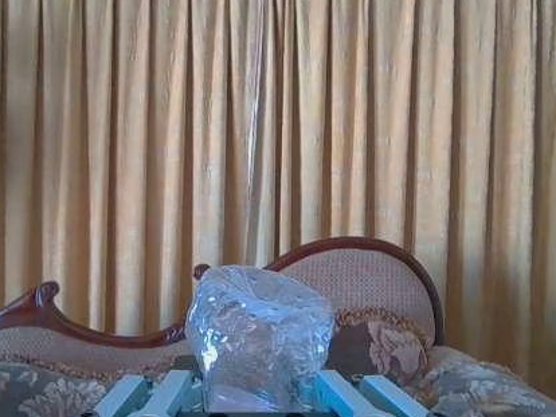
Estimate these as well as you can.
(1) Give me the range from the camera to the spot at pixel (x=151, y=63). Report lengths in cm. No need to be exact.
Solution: 238cm
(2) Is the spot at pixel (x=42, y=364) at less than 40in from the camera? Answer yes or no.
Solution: no
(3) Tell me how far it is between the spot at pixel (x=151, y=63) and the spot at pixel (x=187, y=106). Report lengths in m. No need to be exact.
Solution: 0.26m
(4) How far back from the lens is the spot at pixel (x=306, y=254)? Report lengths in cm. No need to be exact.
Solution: 183cm
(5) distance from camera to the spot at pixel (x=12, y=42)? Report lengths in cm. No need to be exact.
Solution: 236cm
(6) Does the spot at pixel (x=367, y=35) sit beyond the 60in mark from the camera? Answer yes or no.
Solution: yes
